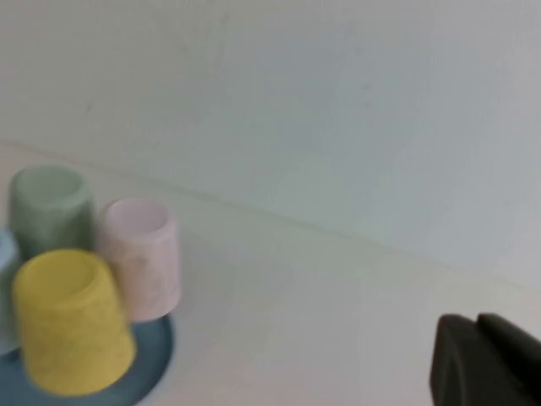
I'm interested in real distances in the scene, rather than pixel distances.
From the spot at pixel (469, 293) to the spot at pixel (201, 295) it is 34 cm.
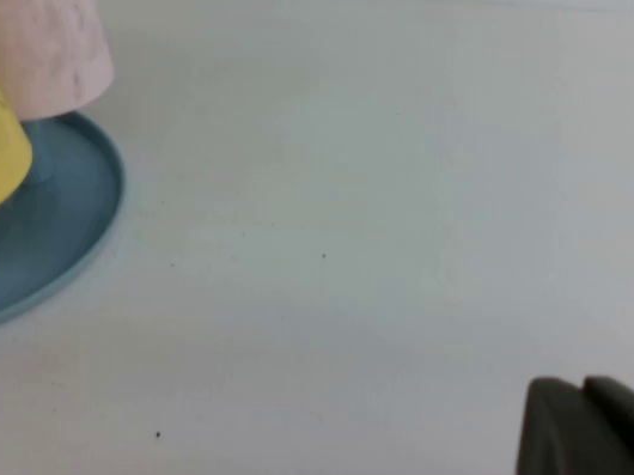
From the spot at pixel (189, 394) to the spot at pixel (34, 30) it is 16 cm.
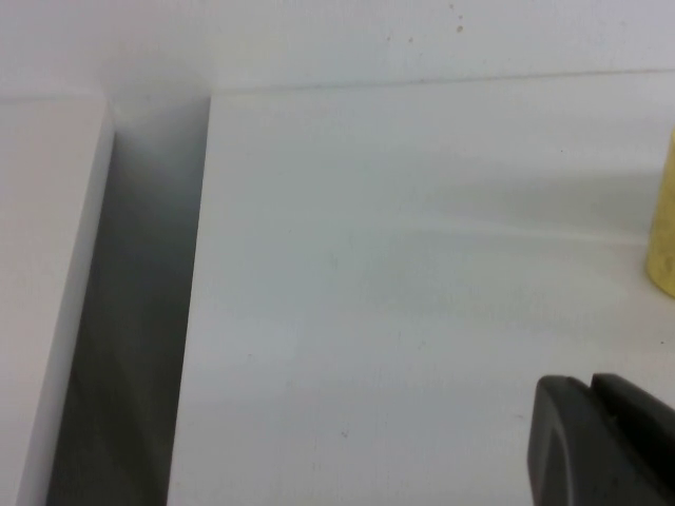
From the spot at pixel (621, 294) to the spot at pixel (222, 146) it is 31 cm.
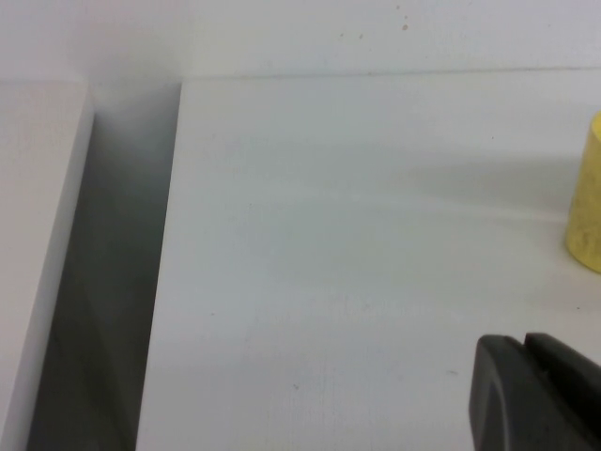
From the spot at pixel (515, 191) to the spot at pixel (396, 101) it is 17 cm.
